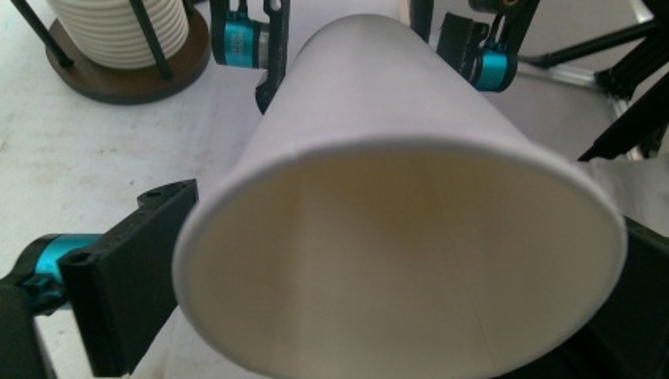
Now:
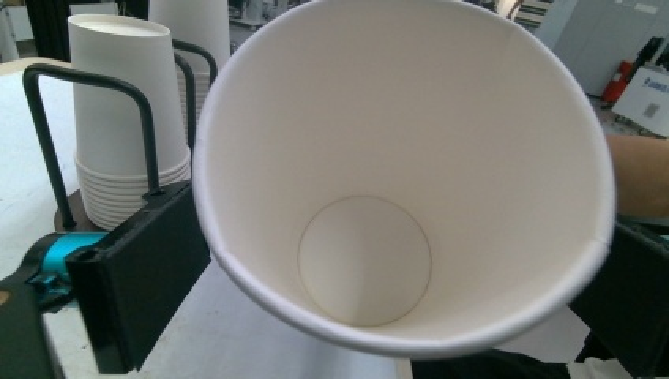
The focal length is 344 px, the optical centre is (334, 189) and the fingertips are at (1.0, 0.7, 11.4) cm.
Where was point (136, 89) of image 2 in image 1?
out of view
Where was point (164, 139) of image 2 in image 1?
out of view
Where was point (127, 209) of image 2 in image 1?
[123, 42]
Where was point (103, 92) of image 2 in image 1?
out of view
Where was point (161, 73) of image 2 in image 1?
out of view
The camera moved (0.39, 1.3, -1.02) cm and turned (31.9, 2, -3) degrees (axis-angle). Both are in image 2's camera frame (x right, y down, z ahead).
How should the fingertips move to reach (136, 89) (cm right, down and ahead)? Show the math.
Same point in image 1: out of view, so can't triangulate
Depth by eye ≈ 19.3 cm
Right of the camera = (x − centre x) × depth ÷ focal length = (136 − 334) × 19.3 ÷ 344 = -11.1 cm
Down from the camera = (y − centre y) × depth ÷ focal length = (89 − 189) × 19.3 ÷ 344 = -5.6 cm
Offset = (right, down, depth) − fingertips = (-11.1, -5.6, 19.3) − (1.0, 0.7, 11.4) = (-12.1, -6.3, 7.9) cm
Would closing now pinch that exact spot? no
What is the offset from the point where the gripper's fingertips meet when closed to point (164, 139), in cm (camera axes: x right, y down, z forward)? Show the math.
Same point in image 1: out of view, so can't triangulate
Depth by eye ≈ 23.4 cm
Right of the camera = (x − centre x) × depth ÷ focal length = (164 − 334) × 23.4 ÷ 344 = -11.6 cm
Down from the camera = (y − centre y) × depth ÷ focal length = (139 − 189) × 23.4 ÷ 344 = -3.4 cm
Offset = (right, down, depth) − fingertips = (-11.6, -3.4, 23.4) − (1.0, 0.7, 11.4) = (-12.6, -4.1, 12.0) cm
Would closing now pinch that exact spot? no
